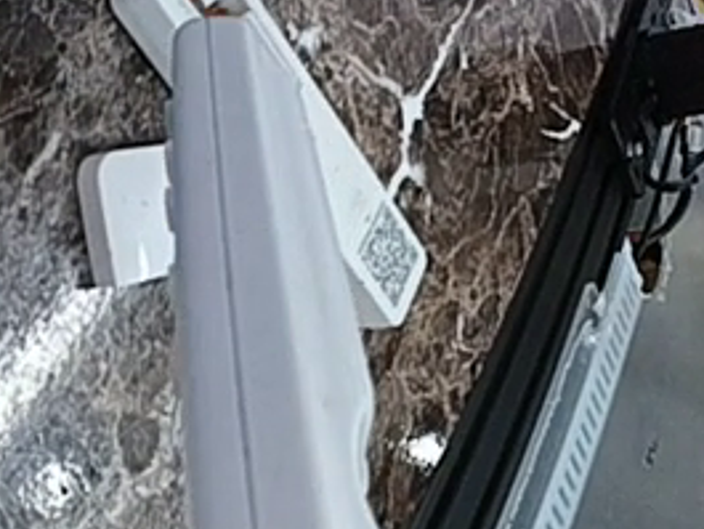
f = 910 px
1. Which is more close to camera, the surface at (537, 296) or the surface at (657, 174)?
The surface at (537, 296).
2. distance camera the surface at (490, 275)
41.7cm.
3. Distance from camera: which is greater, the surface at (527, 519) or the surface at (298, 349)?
The surface at (527, 519).
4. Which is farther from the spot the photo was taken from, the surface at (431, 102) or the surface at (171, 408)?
The surface at (431, 102).
